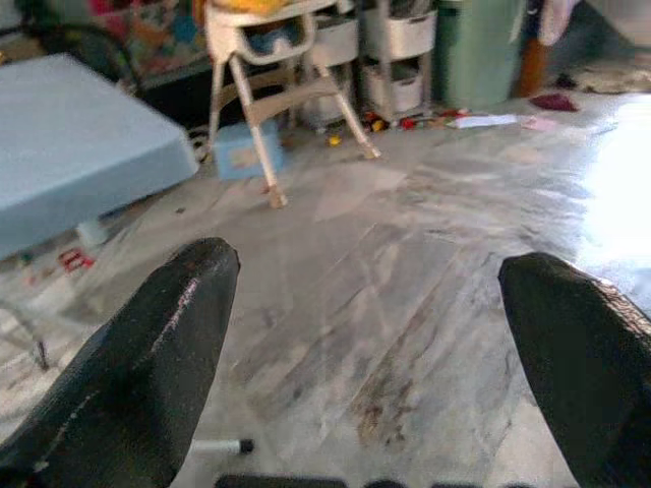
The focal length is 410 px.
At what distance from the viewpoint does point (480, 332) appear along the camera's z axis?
3.330ft

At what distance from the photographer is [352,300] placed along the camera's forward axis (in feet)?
3.79

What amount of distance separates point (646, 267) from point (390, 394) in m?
0.78

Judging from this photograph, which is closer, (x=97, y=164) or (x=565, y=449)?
(x=565, y=449)

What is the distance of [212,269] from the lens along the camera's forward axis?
0.08 metres

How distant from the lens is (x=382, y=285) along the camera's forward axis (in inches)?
46.63

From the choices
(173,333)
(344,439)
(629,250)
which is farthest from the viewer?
(629,250)

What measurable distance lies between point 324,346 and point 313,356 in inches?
1.58

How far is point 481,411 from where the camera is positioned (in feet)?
2.86

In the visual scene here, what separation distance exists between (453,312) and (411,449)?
0.37 m

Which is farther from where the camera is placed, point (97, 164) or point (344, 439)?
point (344, 439)

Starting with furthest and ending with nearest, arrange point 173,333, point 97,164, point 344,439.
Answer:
point 344,439 > point 97,164 > point 173,333

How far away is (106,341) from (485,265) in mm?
1230

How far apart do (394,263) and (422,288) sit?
5.06 inches

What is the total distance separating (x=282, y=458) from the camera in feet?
2.77

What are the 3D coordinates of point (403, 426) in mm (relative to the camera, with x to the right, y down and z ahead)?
(163, 397, 870)

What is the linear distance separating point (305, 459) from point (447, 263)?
2.190ft

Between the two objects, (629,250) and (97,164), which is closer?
(97,164)

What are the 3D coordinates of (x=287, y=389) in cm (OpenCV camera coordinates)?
(-9.2, 35.3, 96.2)

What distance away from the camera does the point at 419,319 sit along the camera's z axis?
1073 mm

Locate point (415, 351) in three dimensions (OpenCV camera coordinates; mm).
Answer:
(218, 273, 1004)

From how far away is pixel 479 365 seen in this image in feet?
3.12

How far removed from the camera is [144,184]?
0.41 meters
